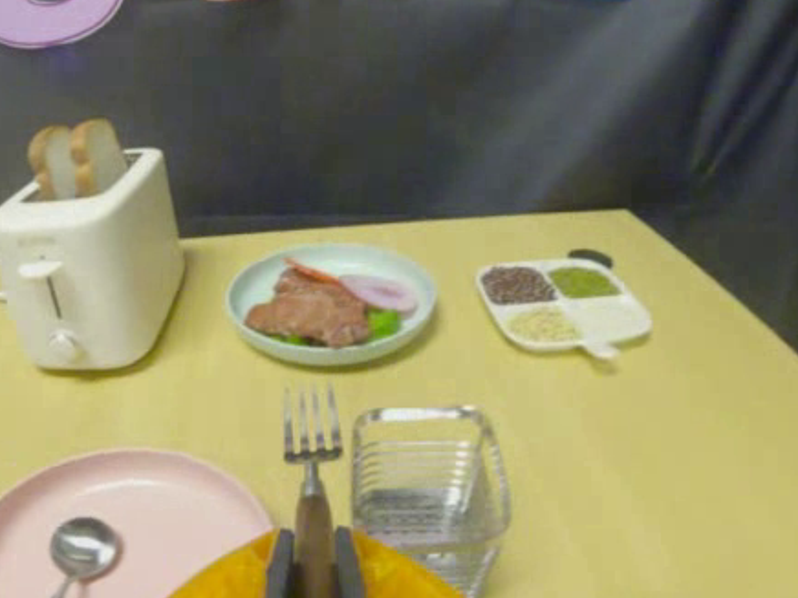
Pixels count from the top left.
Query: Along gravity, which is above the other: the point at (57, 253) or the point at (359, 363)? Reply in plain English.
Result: It's the point at (57, 253).
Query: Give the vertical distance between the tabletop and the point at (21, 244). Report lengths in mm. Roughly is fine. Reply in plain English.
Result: Its height is 155 mm.
